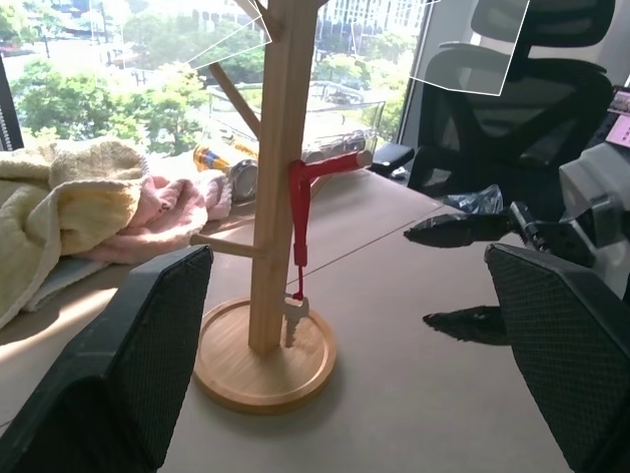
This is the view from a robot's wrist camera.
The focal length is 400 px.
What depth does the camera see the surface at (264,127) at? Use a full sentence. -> Relative to the camera, the surface at (264,127) sits at a depth of 24.9 centimeters.
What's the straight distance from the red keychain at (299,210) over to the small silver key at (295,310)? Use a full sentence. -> As the crow flies, the red keychain at (299,210) to the small silver key at (295,310) is 9.5 centimeters.
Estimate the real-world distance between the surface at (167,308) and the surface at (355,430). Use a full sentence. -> From the surface at (167,308) to the surface at (355,430) it is 25.9 centimeters.
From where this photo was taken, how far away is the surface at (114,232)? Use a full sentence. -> From where the picture was taken, the surface at (114,232) is about 42.0 centimeters away.
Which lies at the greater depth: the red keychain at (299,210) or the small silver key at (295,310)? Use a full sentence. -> Of the pair the red keychain at (299,210) and the small silver key at (295,310), the one farther out is the small silver key.
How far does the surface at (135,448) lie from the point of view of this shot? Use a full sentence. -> The surface at (135,448) sits 6.4 centimeters from the camera.
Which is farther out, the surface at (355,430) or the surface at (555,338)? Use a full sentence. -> Ranking the surface at (355,430) and the surface at (555,338) by depth, the farther comes out as the surface at (355,430).
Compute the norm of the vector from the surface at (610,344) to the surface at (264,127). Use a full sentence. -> From the surface at (610,344) to the surface at (264,127) it is 22.0 centimeters.
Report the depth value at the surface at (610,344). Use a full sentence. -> The camera sees the surface at (610,344) at a depth of 6.1 centimeters.
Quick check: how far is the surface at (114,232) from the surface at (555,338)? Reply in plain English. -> Straight-line distance, the surface at (114,232) to the surface at (555,338): 43.3 centimeters.
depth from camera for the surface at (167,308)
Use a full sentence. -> The range from the camera to the surface at (167,308) is 7.3 centimeters.
